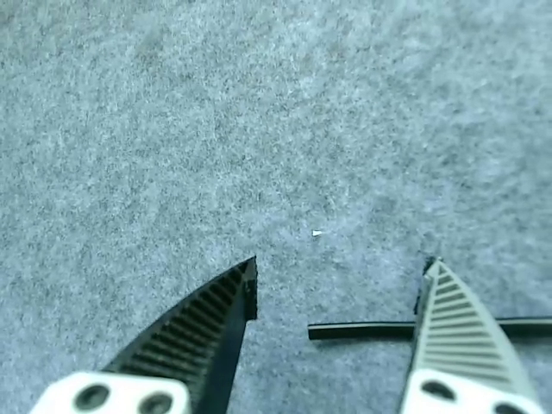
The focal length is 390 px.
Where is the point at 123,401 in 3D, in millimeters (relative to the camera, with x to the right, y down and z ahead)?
(-28, 35, 70)

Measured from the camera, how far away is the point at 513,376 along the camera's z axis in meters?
0.079

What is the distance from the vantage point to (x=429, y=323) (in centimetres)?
9.5

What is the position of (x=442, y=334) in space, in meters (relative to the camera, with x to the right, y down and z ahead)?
(0.039, 0.029, 0.092)

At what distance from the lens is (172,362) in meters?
0.086

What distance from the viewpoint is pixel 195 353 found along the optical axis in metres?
0.089

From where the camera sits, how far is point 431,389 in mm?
76

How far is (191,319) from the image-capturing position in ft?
0.321

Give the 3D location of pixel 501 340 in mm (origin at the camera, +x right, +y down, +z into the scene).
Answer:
(50, 29, 88)

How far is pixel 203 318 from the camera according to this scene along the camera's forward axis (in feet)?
0.324

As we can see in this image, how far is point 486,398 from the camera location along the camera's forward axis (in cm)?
7.1

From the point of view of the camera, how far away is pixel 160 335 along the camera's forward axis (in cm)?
9.3
